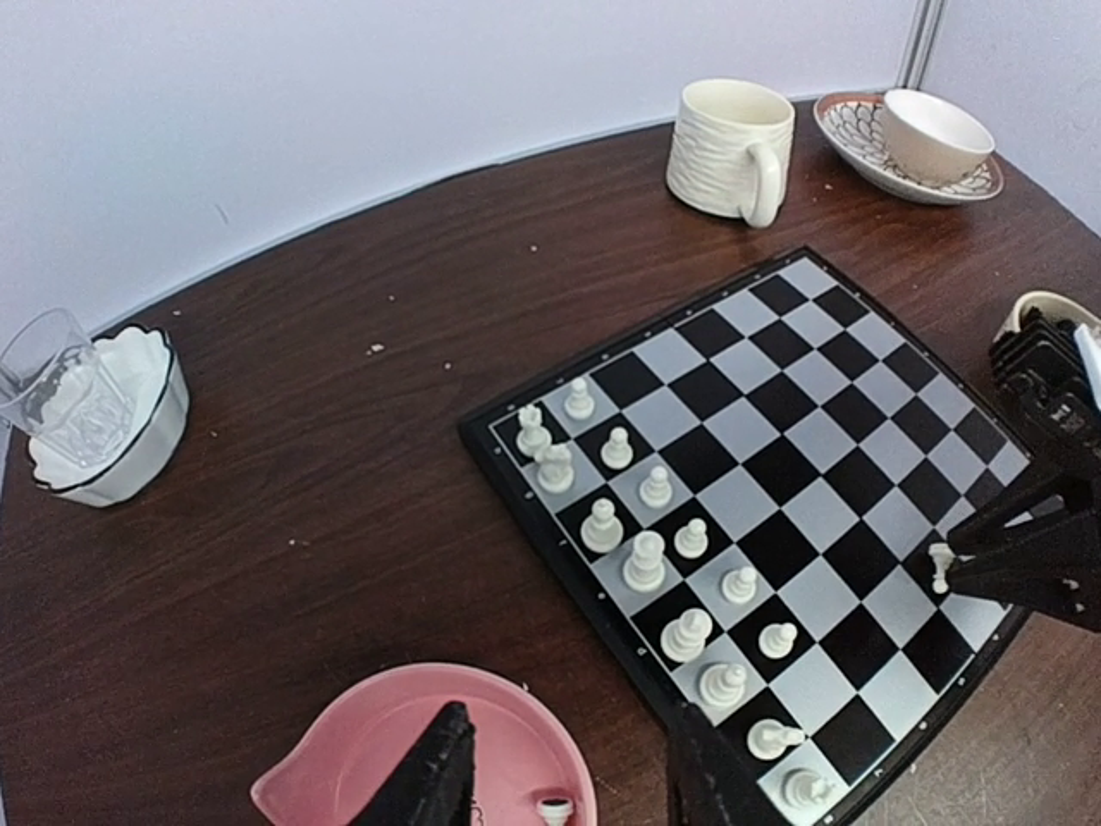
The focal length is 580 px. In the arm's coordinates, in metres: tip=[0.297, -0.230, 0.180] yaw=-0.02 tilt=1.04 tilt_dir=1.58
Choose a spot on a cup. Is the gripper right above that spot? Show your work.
Cup: at (706, 167)
Where the gripper would land: (584, 762)
Gap right in the picture ≈ 0.095 m
Gap up in the picture ≈ 0.385 m
Picture right, in the arm's axes = (cos(yaw), sin(yaw)) = (cos(-0.02), sin(-0.02)) = (1.000, -0.020)
Picture up, in the arm's axes = (-sin(yaw), cos(yaw)) = (0.020, 1.000)
Move = gap right × picture right + gap up × picture up = 0.095 × (1.000, -0.020) + 0.385 × (0.020, 1.000) = (0.103, 0.383) m
Goal = tip + move = (0.297, -0.230) + (0.103, 0.383) = (0.400, 0.153) m
Length of the move = √(0.103² + 0.383²) = 0.397 m
Lined up (within 0.02 m)? 0.397 ≥ 0.02, so no
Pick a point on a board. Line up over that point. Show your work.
Board: at (809, 431)
Where the gripper would land: (584, 762)
Gap right in the picture ≈ 0.125 m
Gap up in the picture ≈ 0.165 m
Picture right, in the arm's axes = (cos(yaw), sin(yaw)) = (cos(-0.02), sin(-0.02)) = (1.000, -0.020)
Picture up, in the arm's axes = (-sin(yaw), cos(yaw)) = (0.020, 1.000)
Move = gap right × picture right + gap up × picture up = 0.125 × (1.000, -0.020) + 0.165 × (0.020, 1.000) = (0.128, 0.163) m
Goal = tip + move = (0.297, -0.230) + (0.128, 0.163) = (0.425, -0.067) m
Length of the move = √(0.128² + 0.163²) = 0.207 m
Lined up to begin with (within 0.02 m)? 0.207 ≥ 0.02, so no
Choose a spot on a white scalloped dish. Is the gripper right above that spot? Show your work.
White scalloped dish: at (140, 357)
Where the gripper would land: (584, 762)
Gap right in the picture ≈ -0.320 m
Gap up in the picture ≈ 0.227 m
Picture right, in the arm's axes = (cos(yaw), sin(yaw)) = (cos(-0.02), sin(-0.02)) = (1.000, -0.020)
Picture up, in the arm's axes = (-sin(yaw), cos(yaw)) = (0.020, 1.000)
Move = gap right × picture right + gap up × picture up = -0.320 × (1.000, -0.020) + 0.227 × (0.020, 1.000) = (-0.315, 0.233) m
Goal = tip + move = (0.297, -0.230) + (-0.315, 0.233) = (-0.018, 0.003) m
Length of the move = √((-0.315)² + 0.233²) = 0.392 m
Lined up (within 0.02 m)? 0.392 ≥ 0.02, so no
